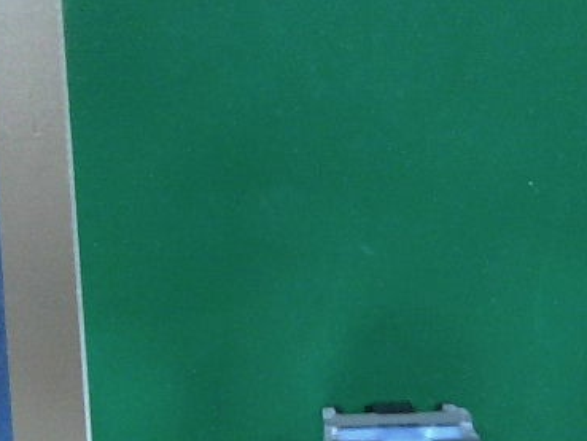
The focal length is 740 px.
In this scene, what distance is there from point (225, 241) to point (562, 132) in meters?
0.075

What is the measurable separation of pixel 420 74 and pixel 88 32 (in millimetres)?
69

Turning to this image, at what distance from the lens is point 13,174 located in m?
0.228

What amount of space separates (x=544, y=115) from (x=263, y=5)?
63mm

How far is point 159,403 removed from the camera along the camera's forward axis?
0.158 meters

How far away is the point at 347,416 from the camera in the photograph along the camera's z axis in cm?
15.4

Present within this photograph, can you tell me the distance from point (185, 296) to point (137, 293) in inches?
0.40

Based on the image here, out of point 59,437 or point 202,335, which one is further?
point 59,437

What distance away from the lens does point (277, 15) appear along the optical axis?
15.5cm

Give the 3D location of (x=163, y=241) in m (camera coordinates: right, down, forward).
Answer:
(-0.028, 0.004, 0.157)

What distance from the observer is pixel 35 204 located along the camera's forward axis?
22.9cm

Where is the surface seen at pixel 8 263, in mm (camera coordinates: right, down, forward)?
(-87, 13, 230)

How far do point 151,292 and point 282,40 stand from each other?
2.34 inches

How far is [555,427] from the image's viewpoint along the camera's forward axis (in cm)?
15.8

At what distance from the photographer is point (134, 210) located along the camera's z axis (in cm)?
15.6

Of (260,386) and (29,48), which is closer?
(260,386)

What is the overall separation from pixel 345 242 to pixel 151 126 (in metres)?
0.047

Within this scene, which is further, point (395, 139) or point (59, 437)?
point (59, 437)

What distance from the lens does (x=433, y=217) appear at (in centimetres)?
15.7

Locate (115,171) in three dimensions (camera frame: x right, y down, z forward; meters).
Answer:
(-0.037, -0.010, 0.156)

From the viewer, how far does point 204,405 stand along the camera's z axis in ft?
0.520
